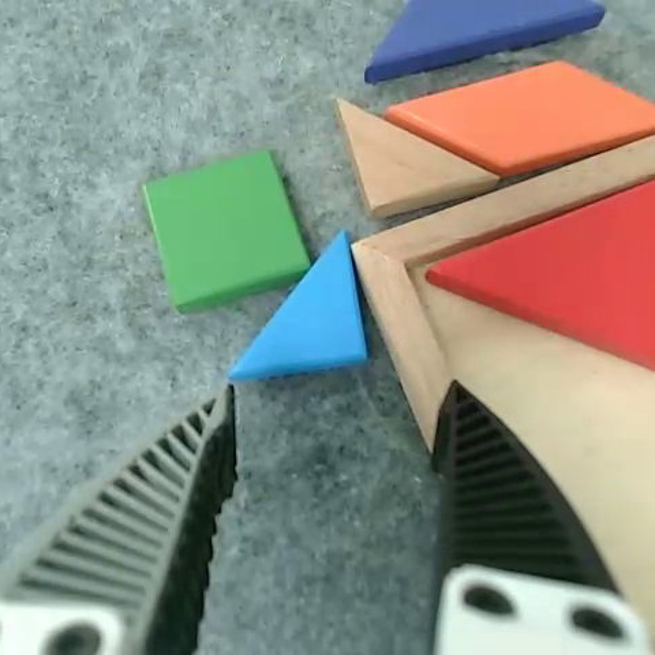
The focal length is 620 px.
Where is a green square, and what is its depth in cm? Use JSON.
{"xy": [221, 217], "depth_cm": 14.1}
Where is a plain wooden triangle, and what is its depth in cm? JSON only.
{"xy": [405, 173], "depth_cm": 14.7}
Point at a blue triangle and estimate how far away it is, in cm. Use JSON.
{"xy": [315, 333], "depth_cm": 13.1}
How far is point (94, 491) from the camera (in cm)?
9.4
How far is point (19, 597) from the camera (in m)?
0.078
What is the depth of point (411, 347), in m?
0.136
